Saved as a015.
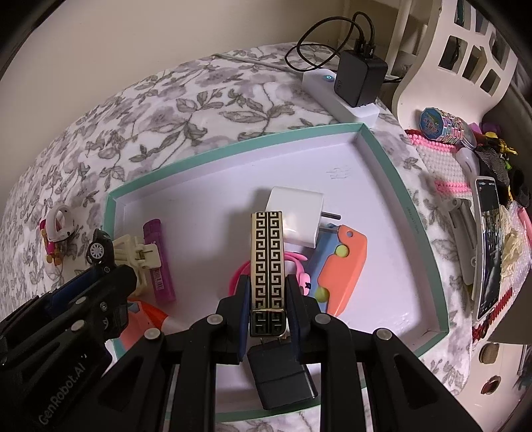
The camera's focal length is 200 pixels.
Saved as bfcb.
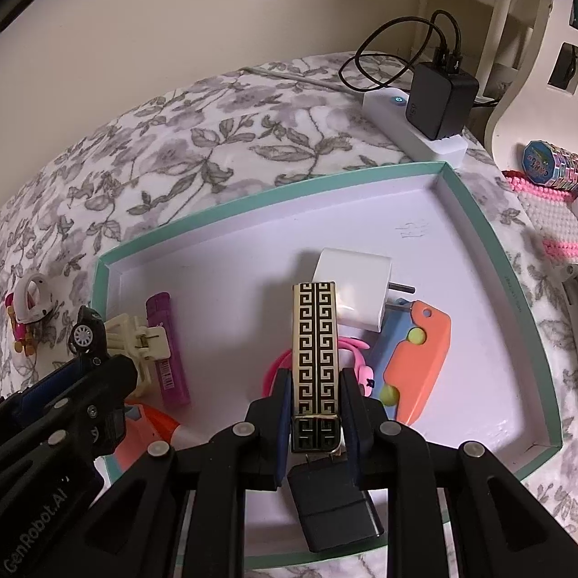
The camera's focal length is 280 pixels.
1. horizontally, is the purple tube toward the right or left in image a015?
left
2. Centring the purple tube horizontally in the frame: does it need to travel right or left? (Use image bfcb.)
right
